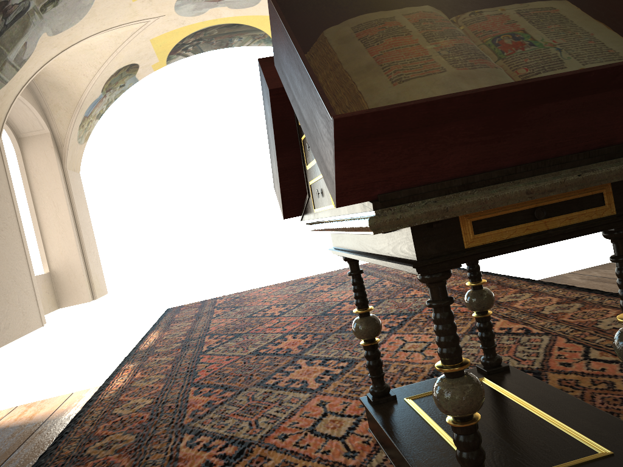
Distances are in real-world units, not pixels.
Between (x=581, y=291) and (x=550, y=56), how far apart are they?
4.11m

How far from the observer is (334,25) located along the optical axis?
1.57m

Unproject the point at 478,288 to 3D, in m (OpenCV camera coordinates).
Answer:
(0.89, 0.23, 2.86)

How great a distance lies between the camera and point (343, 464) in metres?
2.57

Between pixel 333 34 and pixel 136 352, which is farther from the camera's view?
pixel 136 352

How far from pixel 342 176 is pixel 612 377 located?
2.37m

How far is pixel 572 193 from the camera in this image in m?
1.60

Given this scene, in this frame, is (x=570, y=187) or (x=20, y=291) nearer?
(x=570, y=187)

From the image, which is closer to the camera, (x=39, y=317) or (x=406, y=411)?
(x=406, y=411)

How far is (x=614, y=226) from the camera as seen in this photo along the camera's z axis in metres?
1.62

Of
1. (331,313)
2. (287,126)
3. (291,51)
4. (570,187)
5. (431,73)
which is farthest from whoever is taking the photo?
(331,313)

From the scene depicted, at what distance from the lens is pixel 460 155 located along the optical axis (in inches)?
54.6

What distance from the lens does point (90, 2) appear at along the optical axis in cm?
1212

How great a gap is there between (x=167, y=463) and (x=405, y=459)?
60.1 inches

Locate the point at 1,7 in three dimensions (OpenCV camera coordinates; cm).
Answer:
(-572, -437, 995)

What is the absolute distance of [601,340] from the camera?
353cm

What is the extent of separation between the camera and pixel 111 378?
5417mm

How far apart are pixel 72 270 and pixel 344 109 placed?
16.8 m

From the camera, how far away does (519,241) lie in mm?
1563

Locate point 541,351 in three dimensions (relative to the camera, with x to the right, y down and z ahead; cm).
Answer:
(151, 71, 355)

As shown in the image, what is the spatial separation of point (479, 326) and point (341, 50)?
190 cm

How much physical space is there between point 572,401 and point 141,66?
1761 cm

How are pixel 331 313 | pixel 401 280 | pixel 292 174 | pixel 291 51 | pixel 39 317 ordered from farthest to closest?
1. pixel 39 317
2. pixel 401 280
3. pixel 331 313
4. pixel 292 174
5. pixel 291 51
